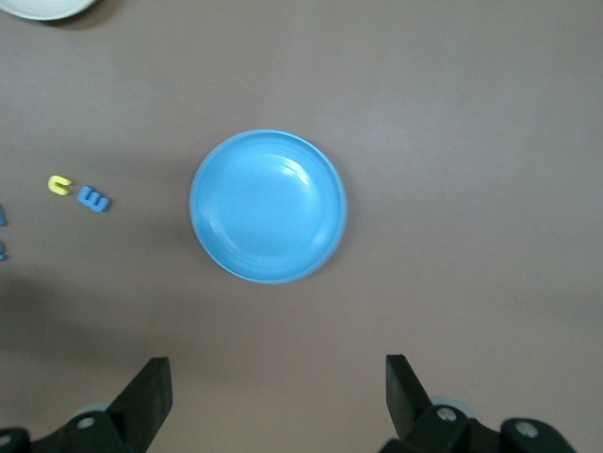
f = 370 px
the blue plate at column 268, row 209 lateral displacement from the fingertips: 3 centimeters left.
gripper advance needed to reach the blue plate: 33 centimeters.
the blue plate vertical misalignment, end effector frame: 5 centimeters up.
